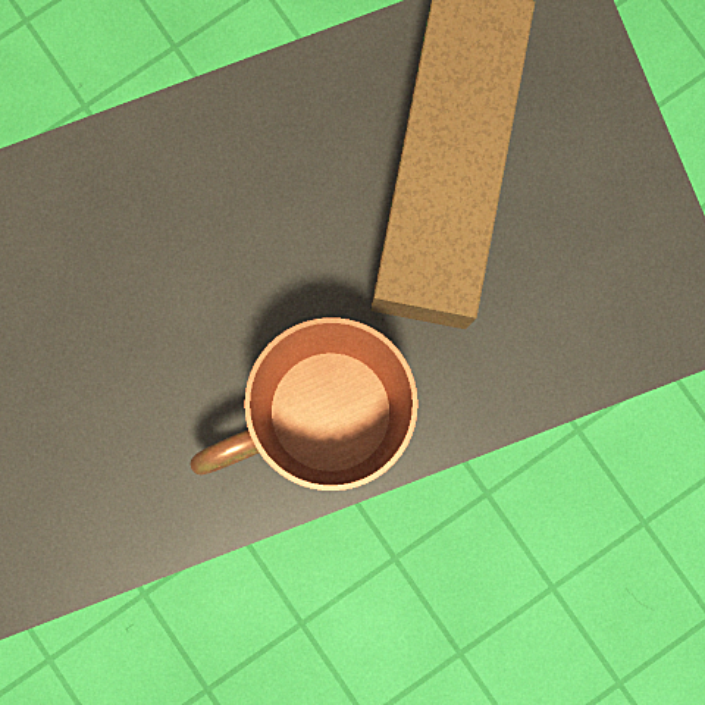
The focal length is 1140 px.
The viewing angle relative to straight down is 6 deg.
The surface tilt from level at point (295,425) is 0 deg.
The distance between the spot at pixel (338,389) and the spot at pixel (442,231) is 9 cm.
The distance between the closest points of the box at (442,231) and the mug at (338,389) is 2 cm.
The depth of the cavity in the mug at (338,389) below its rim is 7 cm.
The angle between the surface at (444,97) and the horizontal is 0 deg.
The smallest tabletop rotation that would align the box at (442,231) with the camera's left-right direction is 79 deg.
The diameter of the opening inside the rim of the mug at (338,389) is 7 cm.
